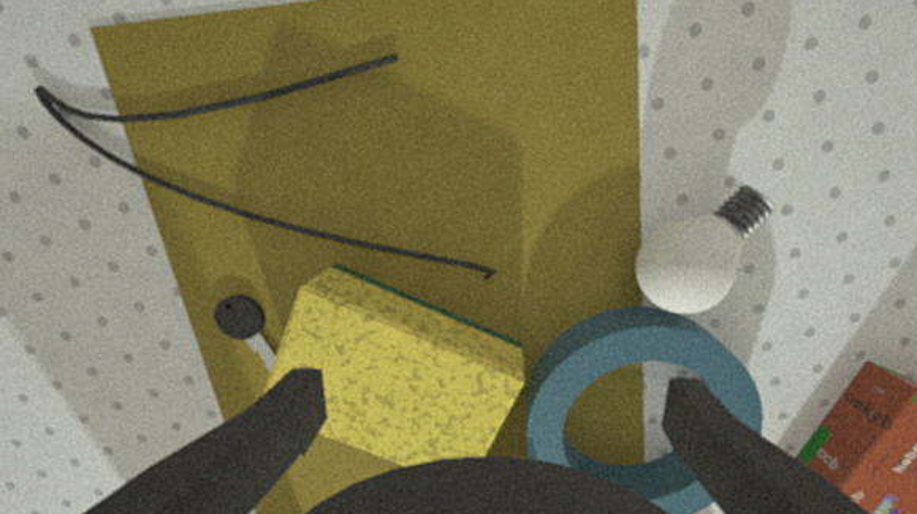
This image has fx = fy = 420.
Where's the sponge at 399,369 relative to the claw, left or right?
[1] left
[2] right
[1]
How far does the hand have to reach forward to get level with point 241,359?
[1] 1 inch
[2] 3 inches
[2]
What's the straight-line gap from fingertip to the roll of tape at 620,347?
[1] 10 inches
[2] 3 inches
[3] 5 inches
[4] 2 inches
[2]
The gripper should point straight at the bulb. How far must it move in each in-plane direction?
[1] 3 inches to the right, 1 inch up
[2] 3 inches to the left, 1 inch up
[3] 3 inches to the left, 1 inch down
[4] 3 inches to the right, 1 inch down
[1]
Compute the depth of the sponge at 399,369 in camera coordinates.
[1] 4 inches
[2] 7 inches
[2]
